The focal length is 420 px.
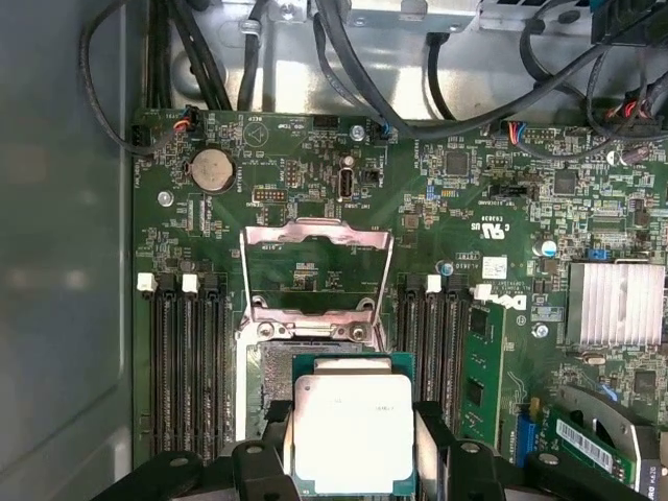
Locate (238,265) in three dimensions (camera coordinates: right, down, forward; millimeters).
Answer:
(-47, 5, 209)

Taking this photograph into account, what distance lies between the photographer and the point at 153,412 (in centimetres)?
20.8

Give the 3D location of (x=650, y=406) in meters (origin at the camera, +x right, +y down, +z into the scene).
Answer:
(0.175, 0.083, 0.224)

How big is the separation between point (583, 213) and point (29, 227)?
24.6 centimetres

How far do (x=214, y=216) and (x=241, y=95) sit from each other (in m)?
0.066

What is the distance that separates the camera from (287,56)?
0.219 metres

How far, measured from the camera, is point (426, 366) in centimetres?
21.2

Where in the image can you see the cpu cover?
(314, 233)

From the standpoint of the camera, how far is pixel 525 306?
8.56 inches

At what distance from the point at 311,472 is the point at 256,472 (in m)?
0.060

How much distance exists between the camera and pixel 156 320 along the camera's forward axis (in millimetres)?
205

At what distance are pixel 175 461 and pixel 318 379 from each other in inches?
2.35

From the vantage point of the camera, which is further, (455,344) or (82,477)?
(455,344)

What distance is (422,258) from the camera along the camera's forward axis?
0.213 metres

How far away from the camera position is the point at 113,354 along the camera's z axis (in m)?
0.193

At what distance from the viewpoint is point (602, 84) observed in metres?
0.224

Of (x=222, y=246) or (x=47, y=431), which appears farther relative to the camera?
(x=222, y=246)

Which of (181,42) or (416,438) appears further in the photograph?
(181,42)
